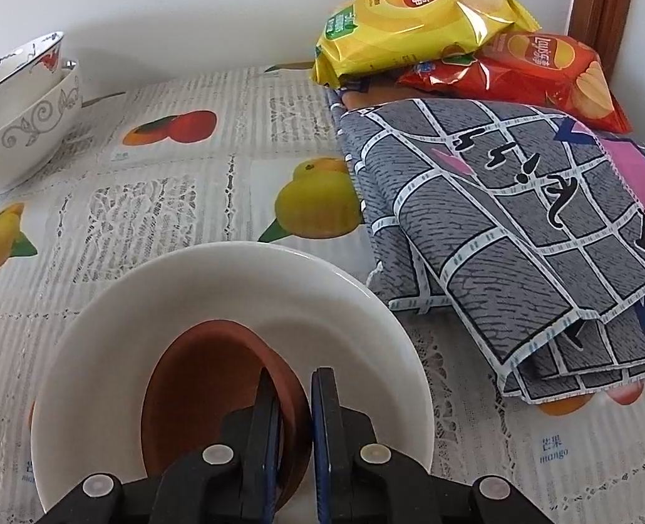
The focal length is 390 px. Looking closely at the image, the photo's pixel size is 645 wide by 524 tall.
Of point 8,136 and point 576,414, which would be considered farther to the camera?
point 8,136

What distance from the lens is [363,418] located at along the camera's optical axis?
96 mm

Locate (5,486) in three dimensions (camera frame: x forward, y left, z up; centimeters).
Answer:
(11.9, 15.8, -11.1)

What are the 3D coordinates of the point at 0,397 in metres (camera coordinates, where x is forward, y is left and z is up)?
(0.149, 0.178, -0.074)

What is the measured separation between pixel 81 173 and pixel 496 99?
34.4 centimetres

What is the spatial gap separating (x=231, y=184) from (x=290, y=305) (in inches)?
5.40

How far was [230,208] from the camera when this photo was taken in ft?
0.76

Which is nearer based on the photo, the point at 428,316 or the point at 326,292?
the point at 326,292

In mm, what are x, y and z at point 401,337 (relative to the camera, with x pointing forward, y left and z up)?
(111, -23, -22)

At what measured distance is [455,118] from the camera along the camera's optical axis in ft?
0.71

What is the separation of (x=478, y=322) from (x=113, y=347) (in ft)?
0.41

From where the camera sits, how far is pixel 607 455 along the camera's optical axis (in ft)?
0.43

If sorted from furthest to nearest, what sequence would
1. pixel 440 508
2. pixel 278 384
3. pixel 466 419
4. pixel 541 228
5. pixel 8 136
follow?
pixel 8 136 → pixel 541 228 → pixel 466 419 → pixel 278 384 → pixel 440 508

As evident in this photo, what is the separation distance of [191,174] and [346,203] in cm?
11.1

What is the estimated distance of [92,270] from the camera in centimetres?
20.3

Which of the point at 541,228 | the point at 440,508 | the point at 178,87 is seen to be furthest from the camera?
the point at 178,87

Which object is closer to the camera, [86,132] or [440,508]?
[440,508]

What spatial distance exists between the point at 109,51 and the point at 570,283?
0.47m

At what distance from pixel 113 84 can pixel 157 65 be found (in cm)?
6.1

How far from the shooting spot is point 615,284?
158mm

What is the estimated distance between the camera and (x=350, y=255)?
20.7 centimetres

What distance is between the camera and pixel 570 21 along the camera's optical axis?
0.36m

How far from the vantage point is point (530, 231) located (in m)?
0.17
